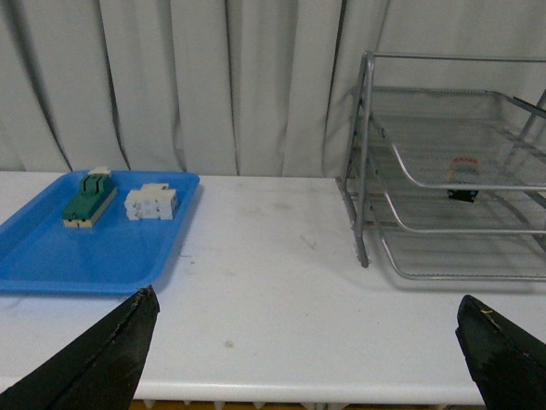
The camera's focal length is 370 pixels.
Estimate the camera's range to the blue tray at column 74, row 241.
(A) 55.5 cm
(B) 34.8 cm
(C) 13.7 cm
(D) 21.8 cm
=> (A)
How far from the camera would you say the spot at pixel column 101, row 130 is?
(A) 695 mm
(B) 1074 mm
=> (A)
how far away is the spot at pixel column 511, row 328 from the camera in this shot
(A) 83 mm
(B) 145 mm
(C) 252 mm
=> (A)
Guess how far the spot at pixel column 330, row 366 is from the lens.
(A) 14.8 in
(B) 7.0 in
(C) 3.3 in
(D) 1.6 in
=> (A)
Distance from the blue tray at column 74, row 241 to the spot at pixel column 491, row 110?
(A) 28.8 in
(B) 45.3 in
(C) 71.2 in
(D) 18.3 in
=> (A)
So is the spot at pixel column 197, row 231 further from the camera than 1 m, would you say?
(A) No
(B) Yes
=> (A)
